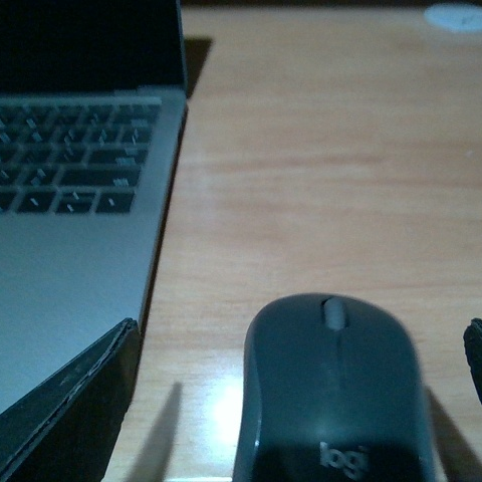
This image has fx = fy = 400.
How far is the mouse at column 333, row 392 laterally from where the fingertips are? Maybe 0.010 m to the right.
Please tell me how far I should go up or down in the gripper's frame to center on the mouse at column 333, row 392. Approximately 0.016 m down.
